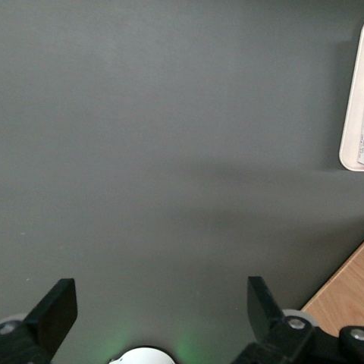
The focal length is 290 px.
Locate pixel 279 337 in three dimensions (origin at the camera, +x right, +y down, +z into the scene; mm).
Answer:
(32, 51, 95)

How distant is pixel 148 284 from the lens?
636 millimetres

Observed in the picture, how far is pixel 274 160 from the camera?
548 millimetres

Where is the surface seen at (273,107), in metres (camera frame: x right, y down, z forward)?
(0.161, -0.132, 0.519)

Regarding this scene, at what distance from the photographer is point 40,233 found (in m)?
0.603

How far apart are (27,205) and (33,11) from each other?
347 mm

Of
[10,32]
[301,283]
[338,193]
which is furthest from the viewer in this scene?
[301,283]

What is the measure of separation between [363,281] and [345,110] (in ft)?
1.037

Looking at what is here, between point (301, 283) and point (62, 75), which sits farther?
point (301, 283)

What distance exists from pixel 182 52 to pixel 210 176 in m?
0.224

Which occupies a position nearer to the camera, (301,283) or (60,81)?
(60,81)

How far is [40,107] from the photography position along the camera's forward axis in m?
0.525

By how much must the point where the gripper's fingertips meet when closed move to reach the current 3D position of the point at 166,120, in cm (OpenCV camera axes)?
(-1.5, -16.5, 36.7)

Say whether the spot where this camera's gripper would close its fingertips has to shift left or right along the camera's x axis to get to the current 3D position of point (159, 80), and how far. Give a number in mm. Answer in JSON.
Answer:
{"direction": "left", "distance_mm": 26}

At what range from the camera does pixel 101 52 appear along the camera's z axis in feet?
1.629

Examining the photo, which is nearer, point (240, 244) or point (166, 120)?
point (166, 120)

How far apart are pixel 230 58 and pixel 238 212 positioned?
284mm

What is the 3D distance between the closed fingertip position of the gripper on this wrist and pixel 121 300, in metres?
0.546

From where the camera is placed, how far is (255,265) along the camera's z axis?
2.025 ft

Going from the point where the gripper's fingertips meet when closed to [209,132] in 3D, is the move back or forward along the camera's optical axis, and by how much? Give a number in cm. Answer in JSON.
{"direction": "forward", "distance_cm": 37.1}

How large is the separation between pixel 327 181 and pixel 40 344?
0.560 meters

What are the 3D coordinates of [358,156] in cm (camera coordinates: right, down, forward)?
(32.4, -4.7, 53.8)

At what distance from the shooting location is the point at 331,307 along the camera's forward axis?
570 millimetres

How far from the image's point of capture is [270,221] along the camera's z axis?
586 millimetres

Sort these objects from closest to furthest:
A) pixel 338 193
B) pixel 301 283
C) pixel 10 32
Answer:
pixel 10 32, pixel 338 193, pixel 301 283

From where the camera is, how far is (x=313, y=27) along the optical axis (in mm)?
480

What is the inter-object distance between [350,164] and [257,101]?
0.211 meters
